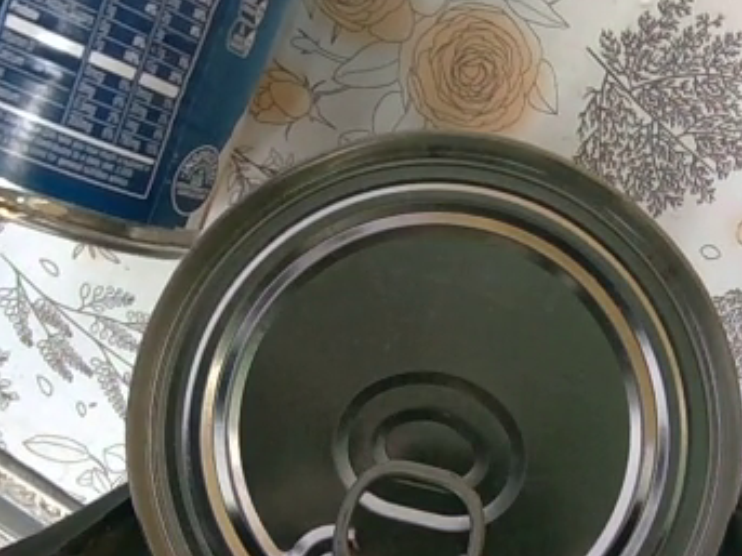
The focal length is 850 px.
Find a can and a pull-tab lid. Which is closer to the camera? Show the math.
Can: pixel (74, 11), depth ≈ 16.5 cm
Pull-tab lid: pixel (435, 405), depth ≈ 11.3 cm
Comparison: 11.3 < 16.5
Answer: pull-tab lid
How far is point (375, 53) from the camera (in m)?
0.248
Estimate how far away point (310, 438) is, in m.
0.112
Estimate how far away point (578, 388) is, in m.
0.113
